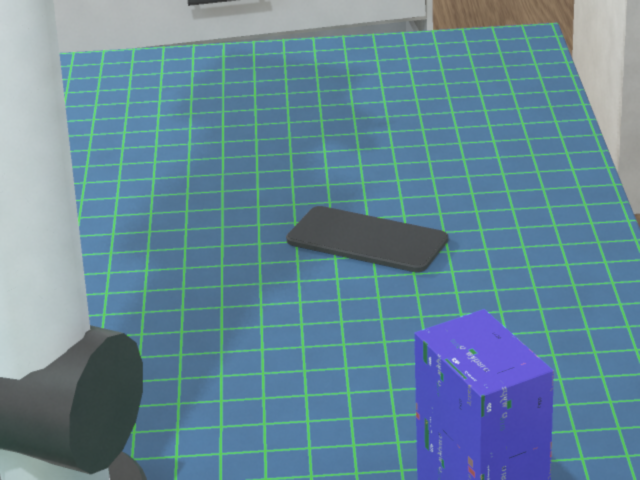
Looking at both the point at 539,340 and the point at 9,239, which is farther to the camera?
the point at 539,340

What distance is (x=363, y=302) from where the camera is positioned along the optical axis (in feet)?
5.338

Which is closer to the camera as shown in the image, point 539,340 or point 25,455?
point 25,455

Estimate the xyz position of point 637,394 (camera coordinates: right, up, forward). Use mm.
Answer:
(272, -132, 1485)

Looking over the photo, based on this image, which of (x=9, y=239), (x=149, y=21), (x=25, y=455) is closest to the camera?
(x=9, y=239)

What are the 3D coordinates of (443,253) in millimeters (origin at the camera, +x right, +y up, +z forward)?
(121, -13, 1695)

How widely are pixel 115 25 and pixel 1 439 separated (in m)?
1.374

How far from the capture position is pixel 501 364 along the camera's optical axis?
123.5cm

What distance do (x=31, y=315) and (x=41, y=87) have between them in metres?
0.171

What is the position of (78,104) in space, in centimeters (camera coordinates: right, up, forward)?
(-28.0, 15.7, 201.1)

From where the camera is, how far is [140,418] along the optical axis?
1488 mm

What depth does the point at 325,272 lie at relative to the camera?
1675mm

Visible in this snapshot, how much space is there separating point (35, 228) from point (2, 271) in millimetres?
41

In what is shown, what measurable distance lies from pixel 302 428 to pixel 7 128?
1.431 ft

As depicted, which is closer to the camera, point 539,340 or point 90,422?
point 90,422

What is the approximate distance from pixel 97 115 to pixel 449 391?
2.797 feet

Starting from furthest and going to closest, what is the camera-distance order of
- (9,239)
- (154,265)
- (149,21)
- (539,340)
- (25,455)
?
(149,21), (154,265), (539,340), (25,455), (9,239)

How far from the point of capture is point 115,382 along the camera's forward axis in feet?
4.215

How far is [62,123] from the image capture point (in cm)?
118.7

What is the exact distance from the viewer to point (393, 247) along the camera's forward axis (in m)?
1.693

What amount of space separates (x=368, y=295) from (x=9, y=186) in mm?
537

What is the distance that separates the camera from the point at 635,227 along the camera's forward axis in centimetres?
172.0

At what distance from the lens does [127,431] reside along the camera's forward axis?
131.7cm
